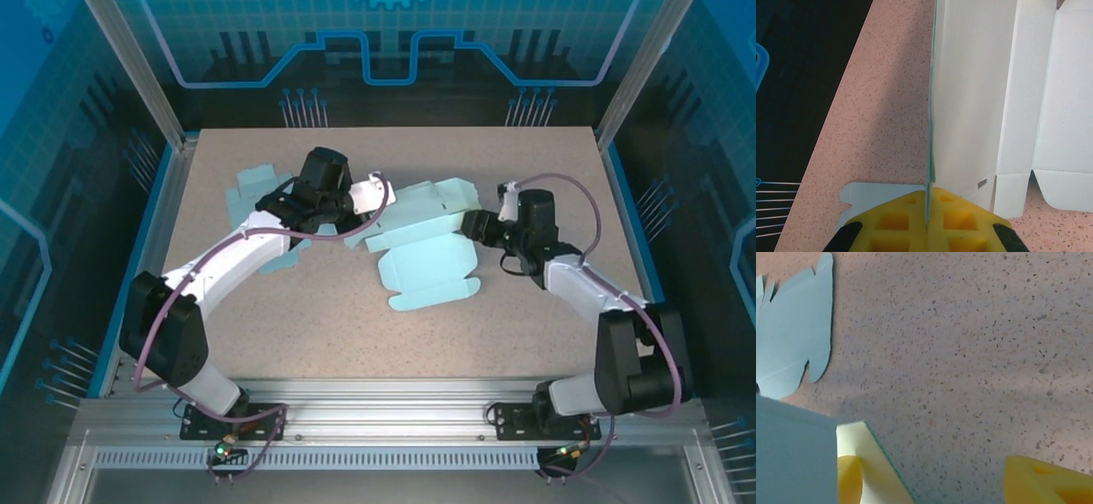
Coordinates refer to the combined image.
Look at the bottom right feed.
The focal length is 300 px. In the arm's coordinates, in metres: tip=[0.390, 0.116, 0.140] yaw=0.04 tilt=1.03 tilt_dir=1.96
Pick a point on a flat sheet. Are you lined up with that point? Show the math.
Flat sheet: at (781, 337)
Going straight down, the gripper lands at: (1032, 491)
Gap right in the image ~ -0.316 m
Gap up in the image ~ 0.214 m
Image right, in the arm's axes = (cos(yaw), sin(yaw)) = (cos(0.04), sin(0.04)) = (0.999, 0.040)
Image up, in the arm's axes = (-sin(yaw), cos(yaw)) = (-0.040, 0.999)
Move = gap right * image right + gap up * image up = -0.316 * (0.999, 0.040) + 0.214 * (-0.040, 0.999) = (-0.324, 0.201) m
Goal = tip + move = (0.390, 0.116) + (-0.324, 0.201) = (0.066, 0.317) m
Length of the move = sqrt((-0.324)**2 + 0.201**2) = 0.381 m
Lined up (within 0.02 m)? 0.381 >= 0.02, so no
